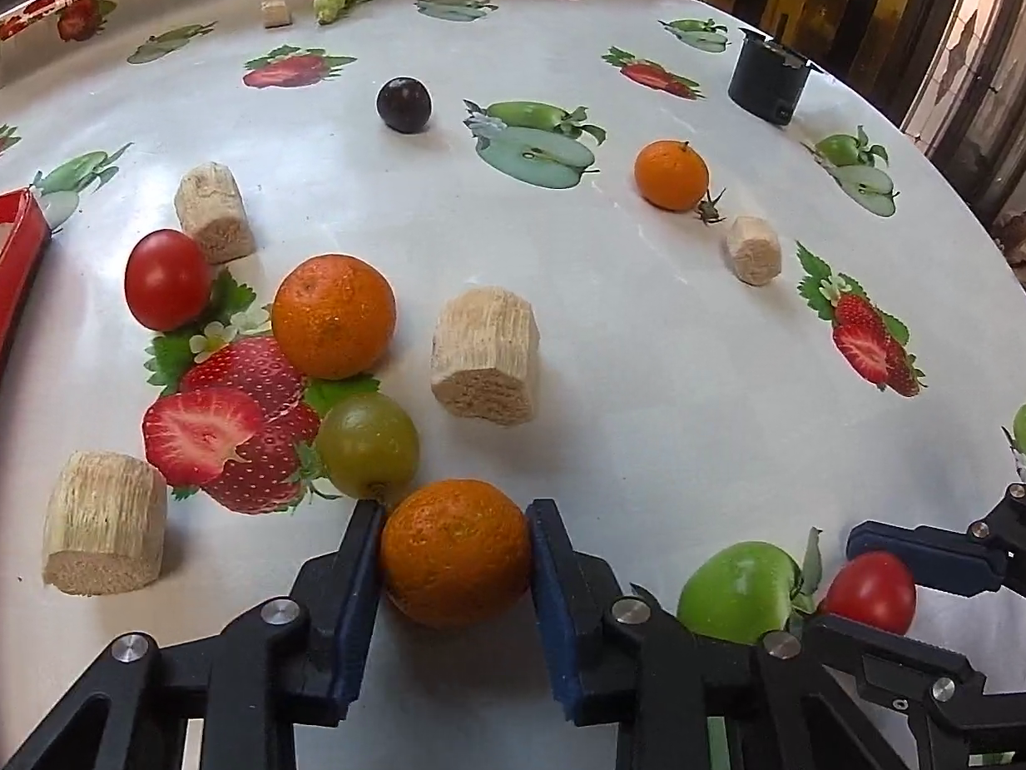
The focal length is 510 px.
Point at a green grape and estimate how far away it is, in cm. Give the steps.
Position in the image: (365, 442)
Edge pixels: (339, 403), (395, 488)
Size in the image = √((395 - 339)² + (488 - 403)²) = 102 px
Real size ≈ 2.5 cm
Depth = focal length · real size / size in the image = 510 · 2.5 / 102 = 12.5 cm
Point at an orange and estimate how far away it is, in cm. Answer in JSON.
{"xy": [453, 543], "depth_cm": 9.9}
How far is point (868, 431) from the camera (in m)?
0.154
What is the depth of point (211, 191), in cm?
16.3
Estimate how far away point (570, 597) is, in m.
0.083
